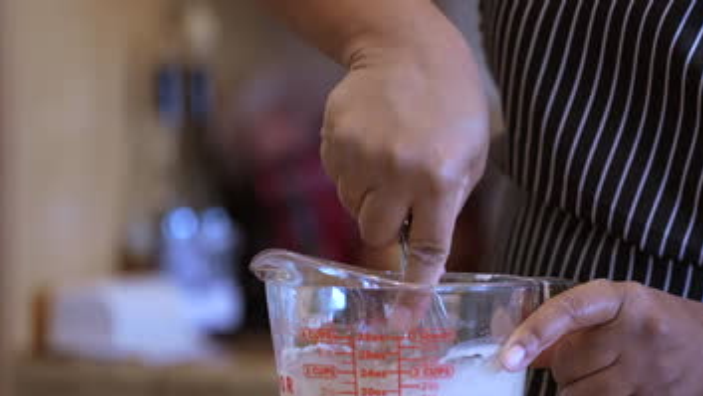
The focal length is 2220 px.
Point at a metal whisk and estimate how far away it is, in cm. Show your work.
Position in the image: (435, 299)
Edge pixels: (401, 227), (441, 327)
Size in pixels = sqrt((441 - 401)**2 + (327 - 227)**2) = 108 px
True size ~ 6.2 cm
Depth = focal length * true size / size in pixels = 2220 * 6.2 / 108 = 127.4 cm
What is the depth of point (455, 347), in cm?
129.2
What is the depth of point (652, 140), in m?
1.526
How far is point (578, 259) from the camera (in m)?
1.549
